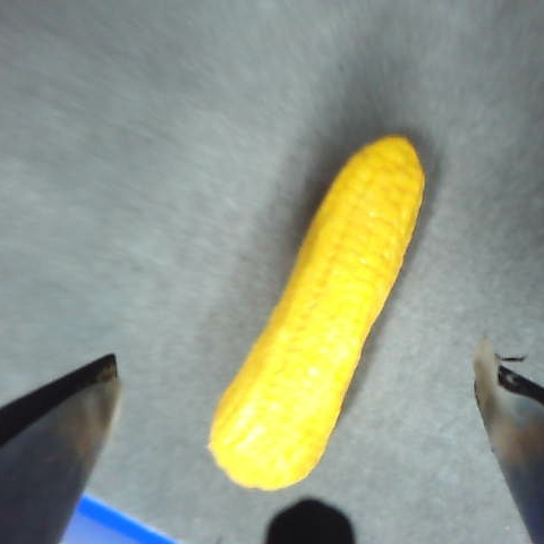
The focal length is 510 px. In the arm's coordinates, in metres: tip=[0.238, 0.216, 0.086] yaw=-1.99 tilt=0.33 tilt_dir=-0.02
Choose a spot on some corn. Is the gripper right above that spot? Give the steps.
Corn: pixel (322, 312)
Spot straight below the gripper: (314, 344)
Gap right in the image ≈ 0.002 m
Gap up in the image ≈ 0.010 m
Image right, in the arm's axes = (cos(yaw), sin(yaw)) = (cos(-1.99), sin(-1.99)) = (-0.407, -0.913)
Image up, in the arm's axes = (-sin(yaw), cos(yaw)) = (0.913, -0.407)
Move = gap right × image right + gap up × image up = 0.002 × (-0.407, -0.913) + 0.010 × (0.913, -0.407) = (0.008, -0.006) m
Goal = tip + move = (0.238, 0.216) + (0.008, -0.006) = (0.246, 0.210) m
Distance to move = √(0.008² + (-0.006)²) = 0.010 m
Lined up (within 0.02 m)? 0.010 < 0.02, so yes
